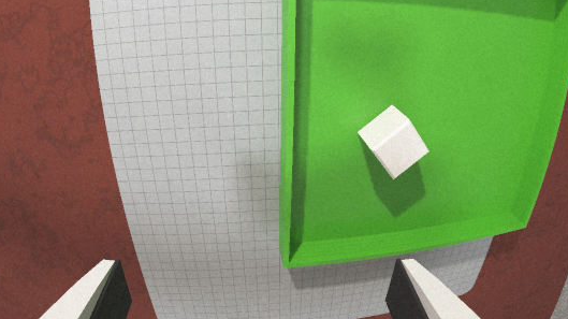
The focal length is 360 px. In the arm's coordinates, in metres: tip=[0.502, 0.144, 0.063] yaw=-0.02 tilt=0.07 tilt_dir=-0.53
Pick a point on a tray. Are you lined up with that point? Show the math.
Tray: pixel (427, 63)
Spot straight below the gripper: (245, 126)
Gap right in the picture ≈ 0.100 m
Gap up in the picture ≈ 0.036 m
Picture right, in the arm's axes = (cos(yaw), sin(yaw)) = (cos(-0.02), sin(-0.02)) = (1.000, -0.020)
Picture up, in the arm's axes = (-sin(yaw), cos(yaw)) = (0.020, 1.000)
Move = gap right × picture right + gap up × picture up = 0.100 × (1.000, -0.020) + 0.036 × (0.020, 1.000) = (0.101, 0.034) m
Target = tip + move = (0.502, 0.144) + (0.101, 0.034) = (0.603, 0.178) m
Length of the move = √(0.101² + 0.034²) = 0.107 m
Lined up (within 0.02 m)? 0.107 ≥ 0.02, so no
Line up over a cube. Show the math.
Cube: pixel (393, 141)
Spot straight below the gripper: (245, 126)
Gap right in the picture ≈ 0.073 m
Gap up in the picture ≈ 0.001 m
Picture right, in the arm's axes = (cos(yaw), sin(yaw)) = (cos(-0.02), sin(-0.02)) = (1.000, -0.020)
Picture up, in the arm's axes = (-sin(yaw), cos(yaw)) = (0.020, 1.000)
Move = gap right × picture right + gap up × picture up = 0.073 × (1.000, -0.020) + 0.001 × (0.020, 1.000) = (0.073, 0.000) m
Target = tip + move = (0.502, 0.144) + (0.073, 0.000) = (0.575, 0.144) m
Length of the move = √(0.073² + 0.000²) = 0.073 m
Lined up to begin with (within 0.02 m)? 0.073 ≥ 0.02, so no
